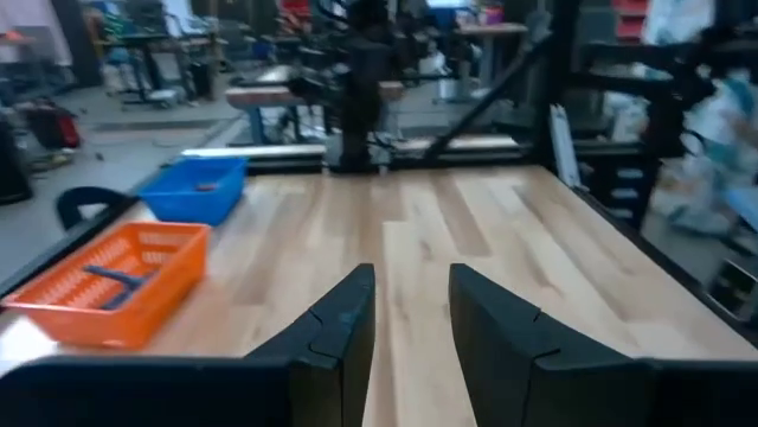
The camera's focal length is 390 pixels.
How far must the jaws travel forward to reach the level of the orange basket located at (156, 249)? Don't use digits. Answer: thirty-two centimetres
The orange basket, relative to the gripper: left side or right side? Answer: left
